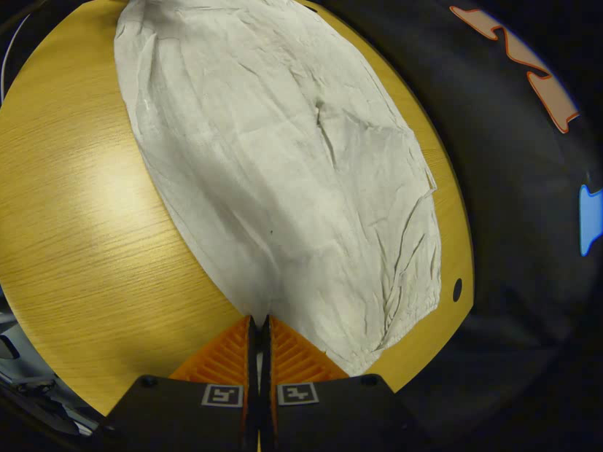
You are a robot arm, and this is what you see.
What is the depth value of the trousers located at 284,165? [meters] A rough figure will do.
0.21 m
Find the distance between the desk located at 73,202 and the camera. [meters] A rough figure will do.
0.11 m
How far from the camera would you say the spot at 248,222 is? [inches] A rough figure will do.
7 in
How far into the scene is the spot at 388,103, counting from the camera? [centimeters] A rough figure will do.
36 cm
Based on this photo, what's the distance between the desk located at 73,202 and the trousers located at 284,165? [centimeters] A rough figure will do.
19 cm
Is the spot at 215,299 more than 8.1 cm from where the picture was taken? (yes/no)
yes
